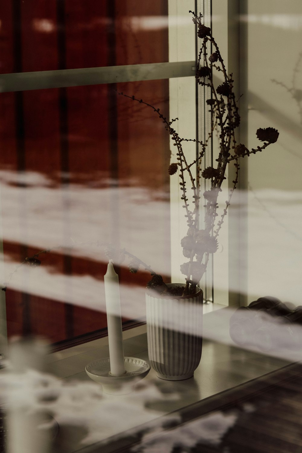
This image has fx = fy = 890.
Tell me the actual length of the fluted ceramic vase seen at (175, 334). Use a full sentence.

The object referred to as the fluted ceramic vase seen at (175, 334) is roughly 0.15 meters long.

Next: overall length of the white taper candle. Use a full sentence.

Taking its longest dimension, the white taper candle measures about 0.17 meters.

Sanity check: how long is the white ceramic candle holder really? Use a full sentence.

Taking its longest dimension, the white ceramic candle holder measures about 0.09 meters.

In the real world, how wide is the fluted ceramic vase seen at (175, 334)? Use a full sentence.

The physical width of the fluted ceramic vase seen at (175, 334) comes out to 0.08 meters.

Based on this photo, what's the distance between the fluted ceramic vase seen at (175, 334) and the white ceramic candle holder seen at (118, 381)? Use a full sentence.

As the crow flies, the fluted ceramic vase seen at (175, 334) to the white ceramic candle holder seen at (118, 381) is 0.12 meters.

